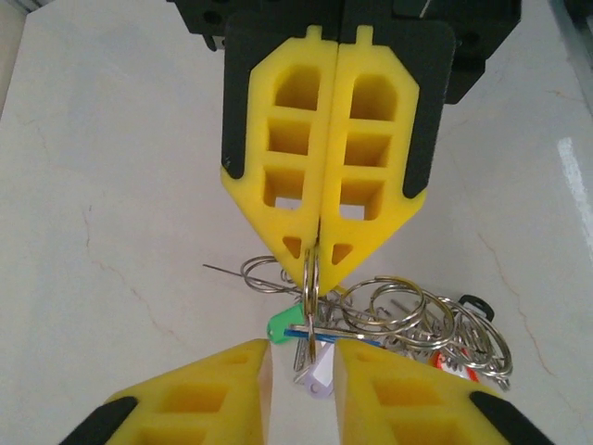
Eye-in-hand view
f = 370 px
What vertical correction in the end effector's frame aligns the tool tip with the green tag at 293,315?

down by 4.4 inches

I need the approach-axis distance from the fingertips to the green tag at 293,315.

5.9 inches

